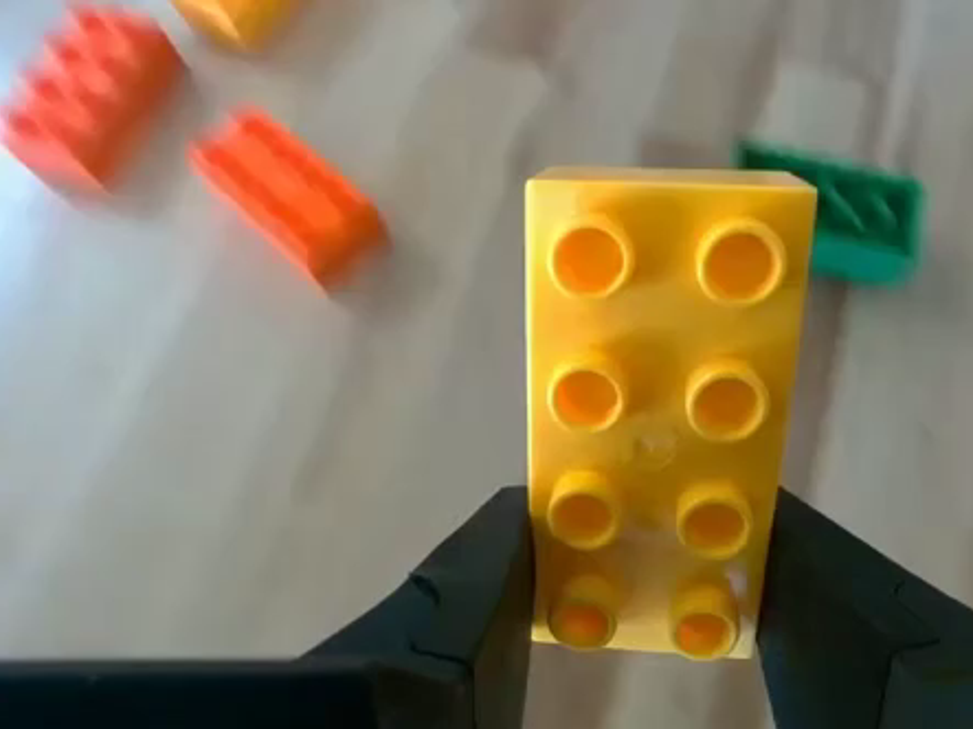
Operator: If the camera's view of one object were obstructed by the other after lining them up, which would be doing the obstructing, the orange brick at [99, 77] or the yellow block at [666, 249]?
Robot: The yellow block
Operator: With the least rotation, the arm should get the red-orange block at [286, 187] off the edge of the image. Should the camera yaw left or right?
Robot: Right
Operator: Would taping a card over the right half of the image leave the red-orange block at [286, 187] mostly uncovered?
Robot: Yes
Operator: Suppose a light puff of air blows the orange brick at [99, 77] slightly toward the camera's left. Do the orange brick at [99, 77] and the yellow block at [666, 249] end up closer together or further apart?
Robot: Further apart
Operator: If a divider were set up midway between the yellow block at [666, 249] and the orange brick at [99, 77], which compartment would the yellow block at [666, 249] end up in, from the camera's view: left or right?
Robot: Right
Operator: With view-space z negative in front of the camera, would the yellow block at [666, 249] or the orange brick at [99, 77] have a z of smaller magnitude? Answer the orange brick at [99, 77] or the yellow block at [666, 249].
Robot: The yellow block
